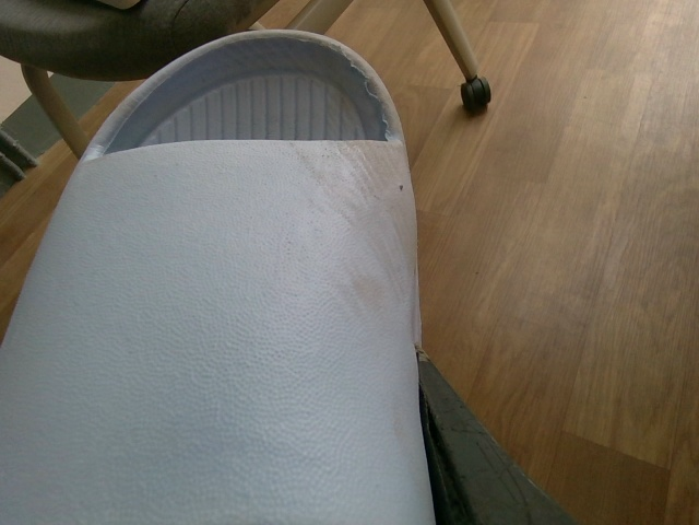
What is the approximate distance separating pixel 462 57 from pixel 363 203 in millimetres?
759

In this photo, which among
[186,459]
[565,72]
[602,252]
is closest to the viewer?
[186,459]

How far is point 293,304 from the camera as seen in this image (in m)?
0.06

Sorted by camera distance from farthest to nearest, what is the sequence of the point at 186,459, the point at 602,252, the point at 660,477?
the point at 602,252
the point at 660,477
the point at 186,459

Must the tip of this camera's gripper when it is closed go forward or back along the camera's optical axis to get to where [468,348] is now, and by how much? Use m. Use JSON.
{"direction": "forward", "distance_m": 0.464}

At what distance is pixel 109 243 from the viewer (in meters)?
0.07

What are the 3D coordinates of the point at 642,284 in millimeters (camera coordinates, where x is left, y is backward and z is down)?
(-370, -545, 21)

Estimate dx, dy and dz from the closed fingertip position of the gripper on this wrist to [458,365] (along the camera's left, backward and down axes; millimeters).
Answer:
(-131, -456, 103)

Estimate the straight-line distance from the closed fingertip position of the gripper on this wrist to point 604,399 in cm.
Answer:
50.9

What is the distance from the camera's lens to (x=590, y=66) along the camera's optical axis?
2.449ft

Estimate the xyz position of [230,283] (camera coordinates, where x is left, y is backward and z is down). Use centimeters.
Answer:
(1.7, -6.4, 0.2)

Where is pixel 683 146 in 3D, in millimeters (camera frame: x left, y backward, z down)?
(-483, -624, -176)

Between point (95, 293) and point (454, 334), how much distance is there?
550 millimetres

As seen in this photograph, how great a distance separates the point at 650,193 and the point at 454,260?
28.4 centimetres

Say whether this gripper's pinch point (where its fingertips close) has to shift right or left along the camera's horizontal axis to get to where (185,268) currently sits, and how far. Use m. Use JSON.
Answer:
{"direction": "left", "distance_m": 0.033}

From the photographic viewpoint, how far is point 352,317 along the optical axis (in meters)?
0.07

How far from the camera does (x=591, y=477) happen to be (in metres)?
0.47

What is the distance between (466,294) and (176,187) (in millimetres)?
566

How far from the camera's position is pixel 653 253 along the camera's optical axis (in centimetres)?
56.0

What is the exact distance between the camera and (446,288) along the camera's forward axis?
61.4 centimetres

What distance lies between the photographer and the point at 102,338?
6.3 centimetres

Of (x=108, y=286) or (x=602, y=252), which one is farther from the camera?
(x=602, y=252)

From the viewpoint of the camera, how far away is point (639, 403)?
49.1 centimetres

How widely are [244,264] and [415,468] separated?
4.1cm

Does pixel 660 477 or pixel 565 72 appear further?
pixel 565 72

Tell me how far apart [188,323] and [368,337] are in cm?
2.7
